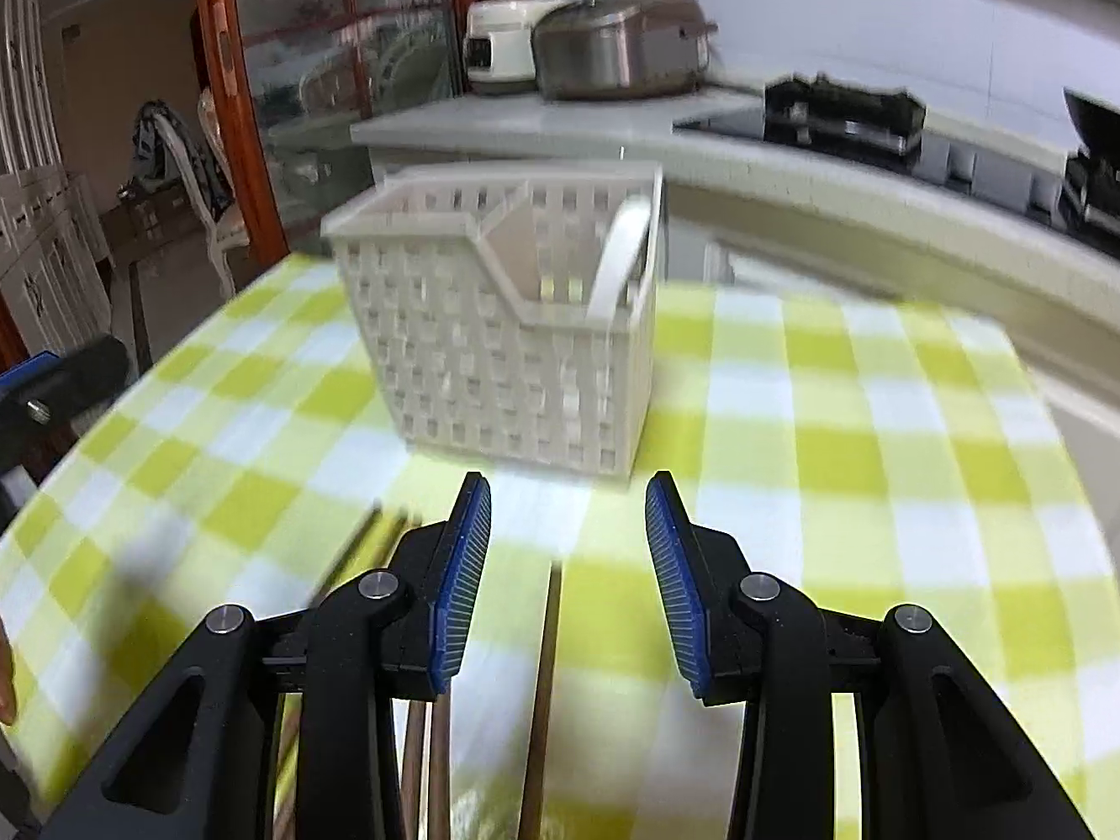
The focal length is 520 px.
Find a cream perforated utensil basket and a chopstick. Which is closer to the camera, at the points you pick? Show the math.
Cream perforated utensil basket: at (470, 267), depth ≈ 21.4 cm
Chopstick: at (530, 806), depth ≈ 14.2 cm
Depths: 14.2 < 21.4
Closer to the camera: chopstick
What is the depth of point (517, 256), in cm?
26.4
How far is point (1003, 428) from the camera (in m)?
0.268
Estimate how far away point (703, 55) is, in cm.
84.1
